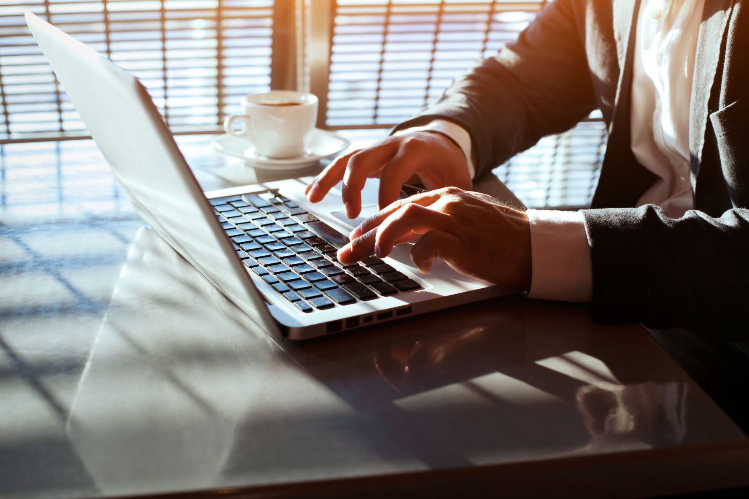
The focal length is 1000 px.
the white saucer estimated length	157 mm
the white coffee cup - width	76 mm
the white saucer located at (309, 158) to the white shirt cuff located at (559, 256) dist	407 mm
real distance the laptop keyboard located at (302, 253) to the white coffee cup located at (276, 121)	315 mm
